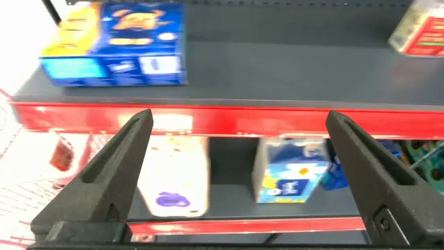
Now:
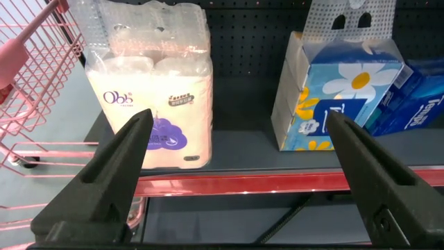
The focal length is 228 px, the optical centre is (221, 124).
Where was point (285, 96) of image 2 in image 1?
[259, 170]
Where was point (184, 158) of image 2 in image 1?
[189, 211]
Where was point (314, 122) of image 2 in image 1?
[277, 189]
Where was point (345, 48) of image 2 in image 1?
[292, 152]
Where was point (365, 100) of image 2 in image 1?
[308, 179]
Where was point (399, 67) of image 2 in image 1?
[326, 165]
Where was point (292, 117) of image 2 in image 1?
[261, 187]
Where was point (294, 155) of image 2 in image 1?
[267, 206]
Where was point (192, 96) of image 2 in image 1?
[195, 183]
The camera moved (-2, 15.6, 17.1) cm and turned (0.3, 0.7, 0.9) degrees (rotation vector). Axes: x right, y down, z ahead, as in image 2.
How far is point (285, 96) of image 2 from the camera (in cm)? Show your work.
Same point in image 1: (259, 170)
Lens distortion: small
With the camera's turn undone = (259, 170) rotated by (-0.3, -0.7, -0.9) degrees = (257, 171)
Parallax in y = 171 - 96 = 75 px
Pixels from centre = 171 - 124 = 47 px
Depth = (focal length * move down - pixels from centre * move ahead) / parallax = (228 * 15.6 - 47 * 17.1) / 75 = (3556.8 - 803.7) / 75 = 2753.1 / 75 = 36.7 cm
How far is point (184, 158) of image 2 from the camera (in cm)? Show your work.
Same point in image 1: (189, 211)
Lens distortion: small
With the camera's turn undone = (189, 211) rotated by (-0.3, -0.7, -0.9) degrees = (187, 213)
Parallax in y = 213 - 158 = 55 px
Pixels from centre = 213 - 124 = 89 px
Depth = (focal length * move down - pixels from centre * move ahead) / parallax = (228 * 15.6 - 89 * 17.1) / 55 = (3556.8 - 1521.9) / 55 = 2034.9 / 55 = 37.0 cm
